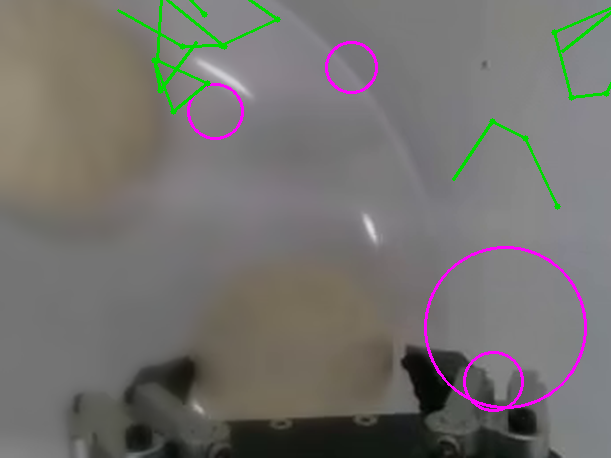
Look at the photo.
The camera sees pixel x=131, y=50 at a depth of 9.1 inches.
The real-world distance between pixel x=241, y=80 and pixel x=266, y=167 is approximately 1.5 inches.
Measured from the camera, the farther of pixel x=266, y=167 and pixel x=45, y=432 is pixel x=266, y=167.
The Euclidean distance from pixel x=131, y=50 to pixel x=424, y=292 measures 6.4 inches.
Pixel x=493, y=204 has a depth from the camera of 11.6 inches.
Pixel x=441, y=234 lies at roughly 11.1 inches from the camera.
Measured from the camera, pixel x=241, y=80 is 9.7 inches away.
